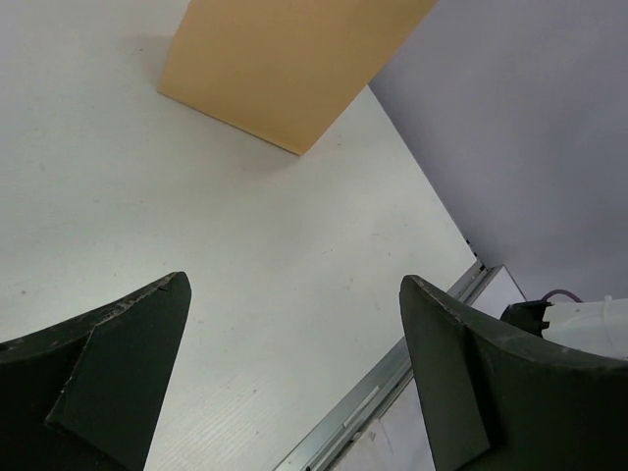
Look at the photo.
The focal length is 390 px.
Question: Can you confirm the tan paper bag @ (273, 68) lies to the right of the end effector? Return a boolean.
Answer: False

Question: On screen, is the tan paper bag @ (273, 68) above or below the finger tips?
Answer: Above

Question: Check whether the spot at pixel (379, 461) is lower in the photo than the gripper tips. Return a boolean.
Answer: True

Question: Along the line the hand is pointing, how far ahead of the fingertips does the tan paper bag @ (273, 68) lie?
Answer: 0.327 m

